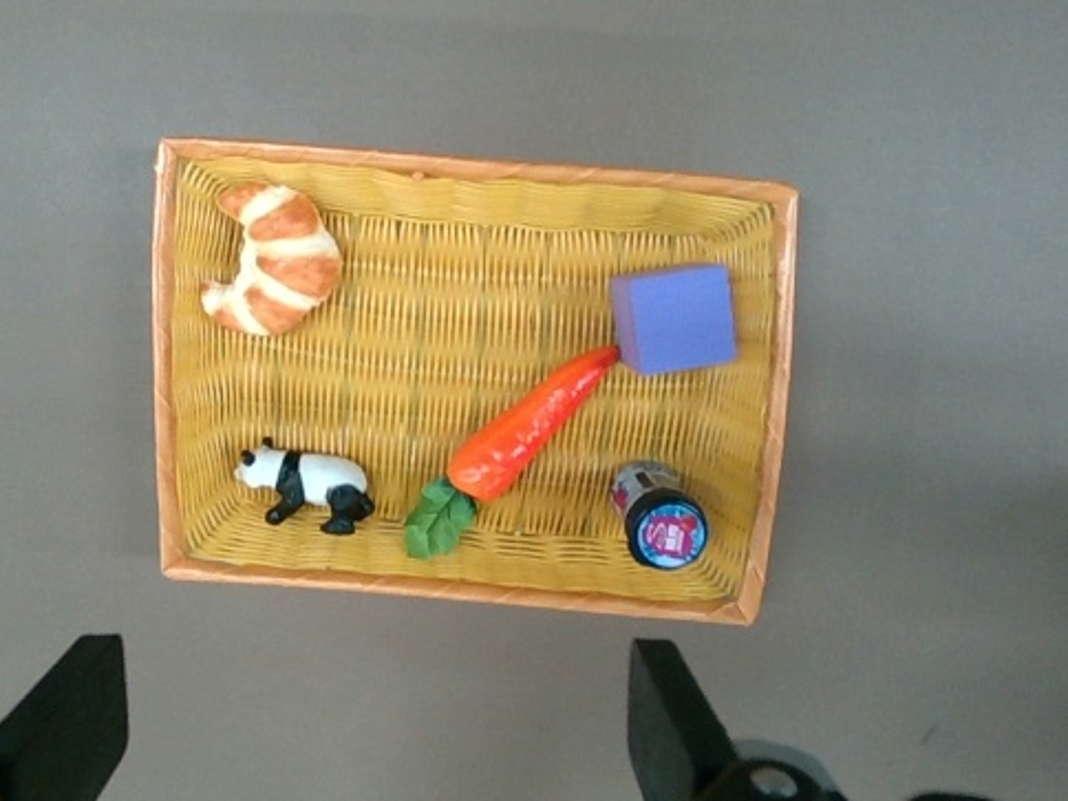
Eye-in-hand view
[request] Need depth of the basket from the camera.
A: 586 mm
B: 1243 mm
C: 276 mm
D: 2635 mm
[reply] A: 586 mm
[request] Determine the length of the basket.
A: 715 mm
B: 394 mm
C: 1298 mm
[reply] B: 394 mm
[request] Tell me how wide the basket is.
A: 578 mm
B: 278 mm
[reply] B: 278 mm
